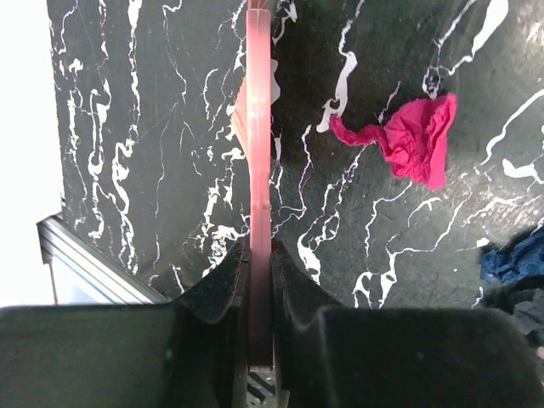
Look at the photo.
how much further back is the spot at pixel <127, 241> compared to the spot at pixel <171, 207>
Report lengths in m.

0.07

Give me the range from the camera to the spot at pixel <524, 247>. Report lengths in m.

0.19

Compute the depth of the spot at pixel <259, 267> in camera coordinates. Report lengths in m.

0.12

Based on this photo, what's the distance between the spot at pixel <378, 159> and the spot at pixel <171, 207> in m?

0.21

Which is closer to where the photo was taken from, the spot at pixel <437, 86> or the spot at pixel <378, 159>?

spot at pixel <437, 86>

